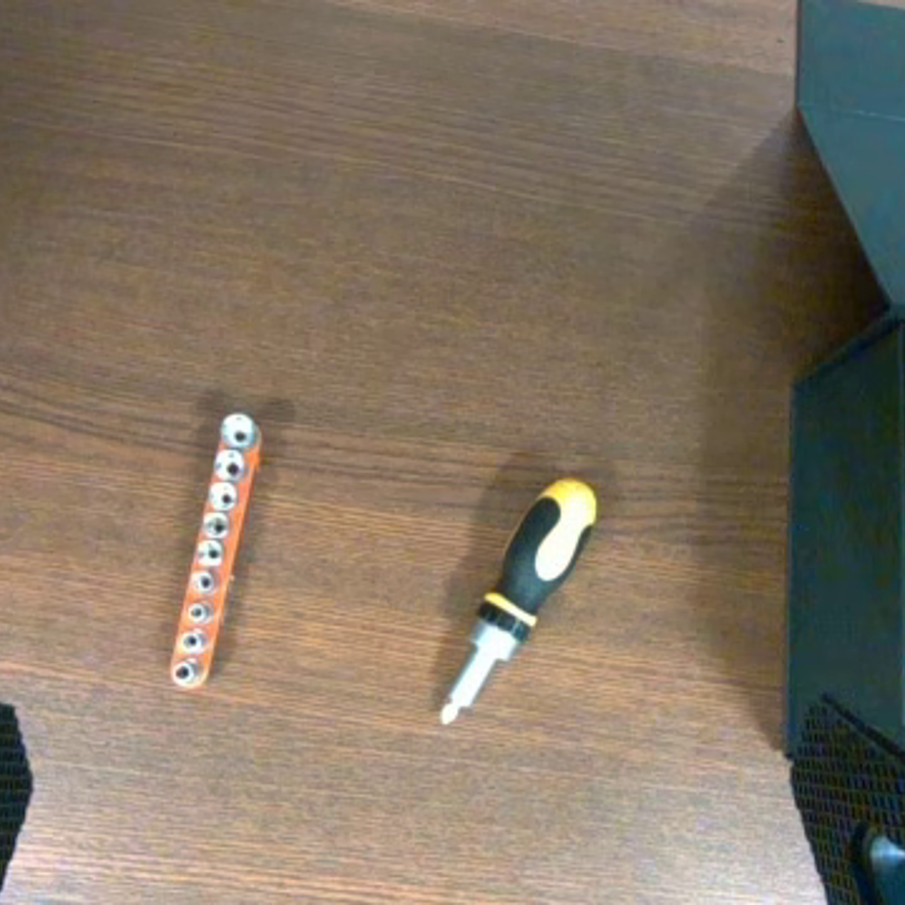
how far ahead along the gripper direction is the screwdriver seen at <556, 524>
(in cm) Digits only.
23.5
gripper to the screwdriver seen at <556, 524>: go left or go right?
right
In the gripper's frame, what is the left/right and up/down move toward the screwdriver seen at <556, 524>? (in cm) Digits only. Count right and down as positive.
6.1, 11.1
